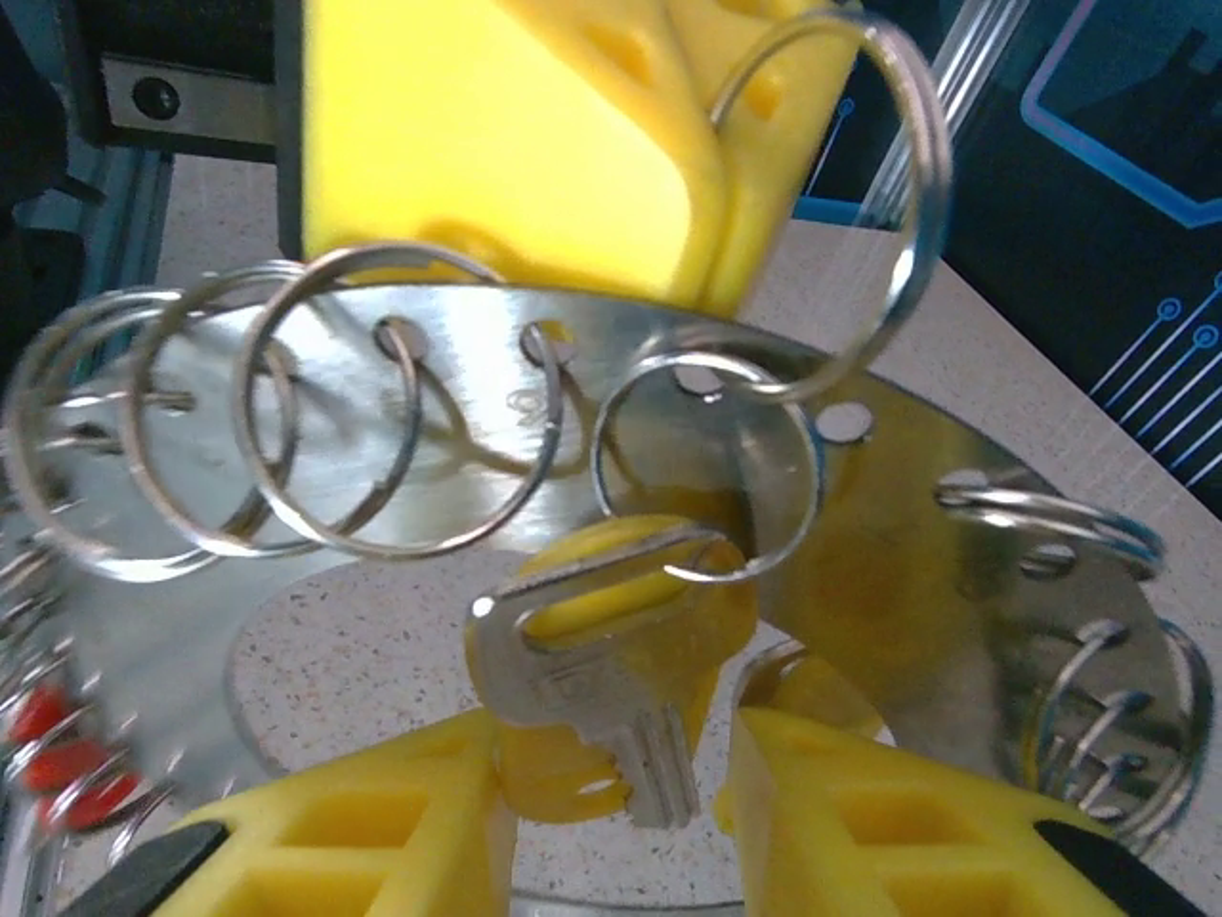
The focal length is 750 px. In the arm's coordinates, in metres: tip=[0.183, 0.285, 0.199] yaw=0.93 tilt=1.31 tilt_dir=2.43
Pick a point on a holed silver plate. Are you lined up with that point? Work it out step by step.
Holed silver plate: pixel (955, 593)
Going straight down, the gripper lands at: (624, 743)
Error right in the picture ≈ 0.024 m
Error up in the picture ≈ 0.001 m
Picture right, in the arm's axes = (cos(yaw), sin(yaw)) = (cos(0.93), sin(0.93)) = (0.598, 0.802)
Picture up, in the arm's axes = (-sin(yaw), cos(yaw)) = (-0.802, 0.598)
Move = error right * picture right + error up * picture up = 0.024 * (0.598, 0.802) + 0.001 * (-0.802, 0.598) = (0.014, 0.020) m
New position = tip + move = (0.183, 0.285) + (0.014, 0.020) = (0.197, 0.305) m
Length of the move = sqrt(0.014^2 + 0.020^2) = 0.024 m
Lined up (within 0.02 m)? 0.024 >= 0.02, so no
